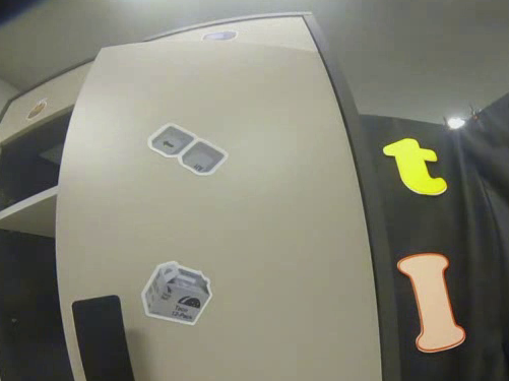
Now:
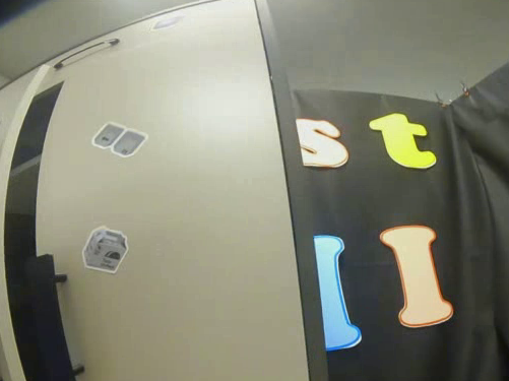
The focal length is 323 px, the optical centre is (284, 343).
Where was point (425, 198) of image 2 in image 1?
[437, 226]
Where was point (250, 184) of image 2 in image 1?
[336, 234]
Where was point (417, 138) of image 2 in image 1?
[428, 164]
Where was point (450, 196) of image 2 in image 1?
[461, 223]
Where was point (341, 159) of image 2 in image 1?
hidden
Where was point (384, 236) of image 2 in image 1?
[401, 264]
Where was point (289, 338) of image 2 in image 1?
[368, 379]
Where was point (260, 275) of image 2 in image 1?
[346, 323]
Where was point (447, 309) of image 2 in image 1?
[460, 334]
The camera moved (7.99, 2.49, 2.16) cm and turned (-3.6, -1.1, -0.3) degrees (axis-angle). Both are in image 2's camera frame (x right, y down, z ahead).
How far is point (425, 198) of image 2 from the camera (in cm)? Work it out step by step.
Same point in image 1: (437, 226)
Lens distortion: too large to triangulate
Estimated depth ~ 83.9 cm
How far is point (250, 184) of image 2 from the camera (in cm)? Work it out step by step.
Same point in image 1: (336, 234)
Lens distortion: too large to triangulate
Estimated depth ~ 23.9 cm
